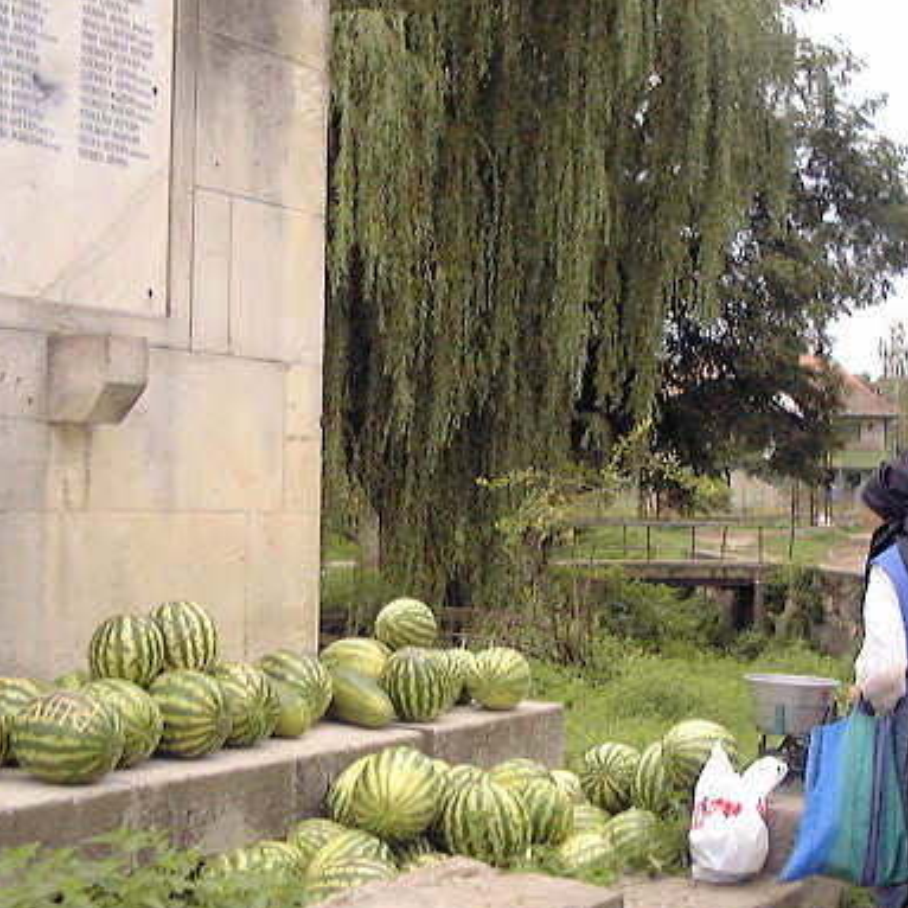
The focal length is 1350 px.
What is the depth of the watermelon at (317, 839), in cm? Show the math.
Endpoints: (288, 836), (345, 836)
Actual size ≈ 20.2 cm
Apparent size = 345 - 288 = 57 px
Depth = focal length × actual size / apparent size = 1350 × 20.2 / 57 = 478.4 cm
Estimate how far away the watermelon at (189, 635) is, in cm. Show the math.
Endpoints: (185, 600), (185, 670)
Actual size ≈ 27.0 cm
Apparent size = 670 - 600 = 70 px
Depth = focal length × actual size / apparent size = 1350 × 27.0 / 70 = 520.7 cm
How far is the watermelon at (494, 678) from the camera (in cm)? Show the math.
Endpoints: (465, 679), (531, 679)
Actual size ≈ 30.9 cm
Apparent size = 531 - 465 = 66 px
Depth = focal length × actual size / apparent size = 1350 × 30.9 / 66 = 632.0 cm
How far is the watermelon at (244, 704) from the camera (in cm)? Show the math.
Endpoints: (238, 662), (254, 746)
Actual size ≈ 32.4 cm
Apparent size = √((254 - 238)² + (746 - 662)²) = 86 px
Depth = focal length × actual size / apparent size = 1350 × 32.4 / 86 = 508.6 cm
